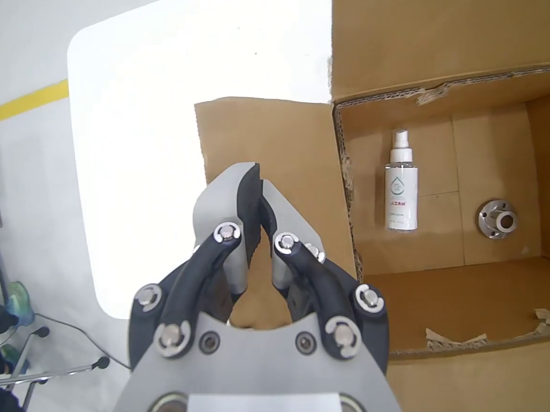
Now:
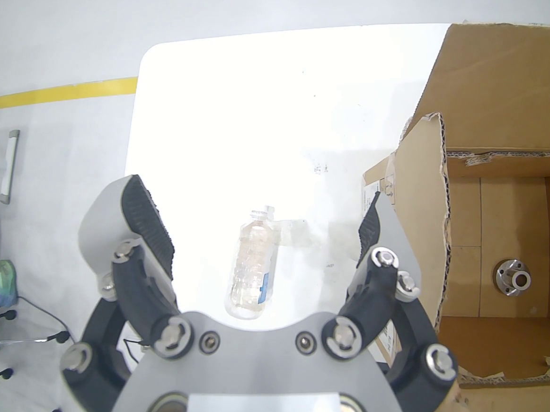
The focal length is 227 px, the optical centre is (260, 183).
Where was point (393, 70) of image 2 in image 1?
hidden
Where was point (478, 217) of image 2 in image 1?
[453, 159]
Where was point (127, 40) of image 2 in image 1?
[73, 32]
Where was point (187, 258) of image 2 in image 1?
[158, 254]
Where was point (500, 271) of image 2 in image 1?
[483, 214]
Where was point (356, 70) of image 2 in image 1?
[297, 14]
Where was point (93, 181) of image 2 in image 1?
[75, 188]
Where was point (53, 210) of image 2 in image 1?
[45, 224]
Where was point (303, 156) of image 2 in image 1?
hidden
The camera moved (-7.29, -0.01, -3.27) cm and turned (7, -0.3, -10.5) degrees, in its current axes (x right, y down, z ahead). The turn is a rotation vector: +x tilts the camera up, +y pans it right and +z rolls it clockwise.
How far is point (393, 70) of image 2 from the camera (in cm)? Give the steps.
Same point in image 1: hidden, so can't triangulate
Depth by eye ≈ 39.7 cm
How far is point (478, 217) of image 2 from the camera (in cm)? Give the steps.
Same point in image 1: (453, 159)
Lens distortion: too large to triangulate
Depth by eye ≈ 34.2 cm
